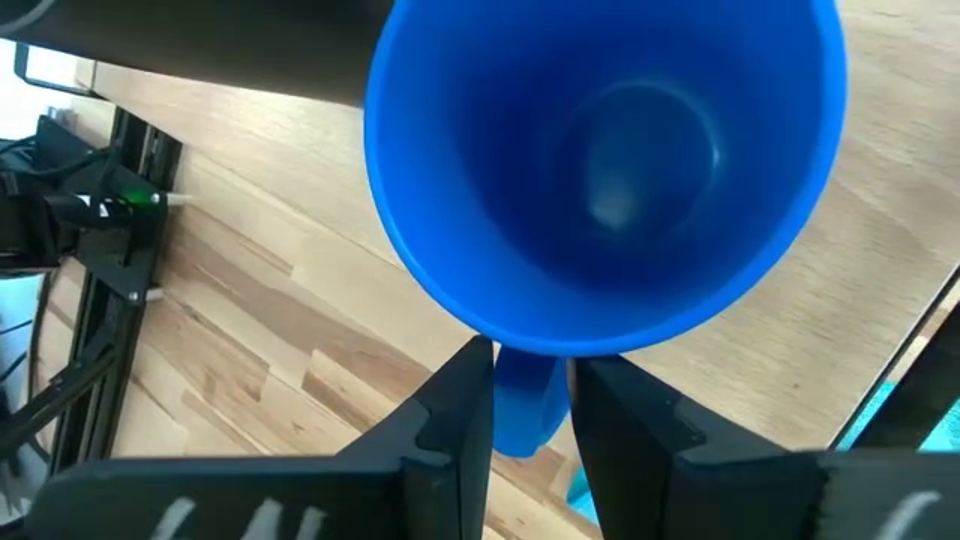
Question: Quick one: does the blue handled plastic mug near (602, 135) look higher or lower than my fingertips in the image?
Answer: Higher

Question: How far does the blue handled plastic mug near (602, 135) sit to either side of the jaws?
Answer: Right 22 millimetres

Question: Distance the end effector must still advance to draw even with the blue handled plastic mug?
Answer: ~46 millimetres

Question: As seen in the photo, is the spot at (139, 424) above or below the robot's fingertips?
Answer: Below

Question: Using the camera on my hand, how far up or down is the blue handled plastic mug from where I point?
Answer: Up 43 millimetres

